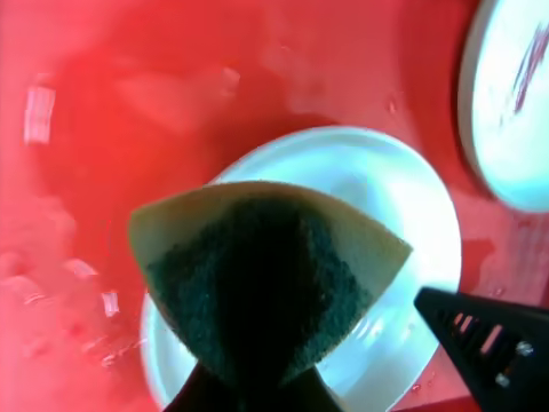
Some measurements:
Compute the depth of the yellow-green sponge at pixel (263,275) in camera coordinates. I need it in inches. Roughly is fine.
roughly 3 inches
how about pixel (494,69), is it farther than 4.1 inches from the camera
yes
Can you tell how far pixel (78,21) is from the camera? I need it in inches. Roughly is fine.
roughly 6 inches
What's the camera's distance to pixel (66,31)? I need it in inches. Roughly is fine.
roughly 6 inches
Work out how far pixel (478,100) is from the camera's viewpoint. I need it in inches. Roughly is fine.
roughly 9 inches
What's nearer the camera in this picture, pixel (324,31) or pixel (12,269)?
pixel (12,269)
Depth reading at pixel (166,147)? I need it in inches. Roughly is fine.
roughly 7 inches
